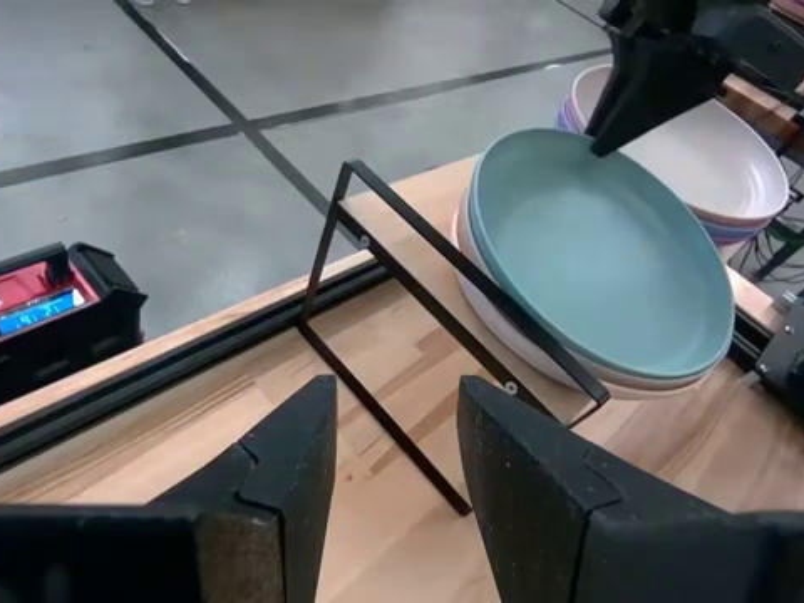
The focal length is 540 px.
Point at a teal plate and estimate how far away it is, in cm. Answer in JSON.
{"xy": [595, 245], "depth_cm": 36.1}
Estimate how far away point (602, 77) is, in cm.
49.5
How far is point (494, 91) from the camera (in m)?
3.126
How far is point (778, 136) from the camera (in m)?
1.374
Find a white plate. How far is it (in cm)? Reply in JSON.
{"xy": [704, 151], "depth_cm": 47.3}
